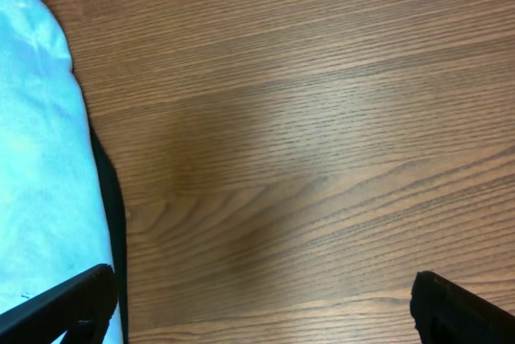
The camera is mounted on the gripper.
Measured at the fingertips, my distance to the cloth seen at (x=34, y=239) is 27.7 cm.
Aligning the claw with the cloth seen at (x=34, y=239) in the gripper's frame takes 20.8 cm to the left and 10.3 cm down.
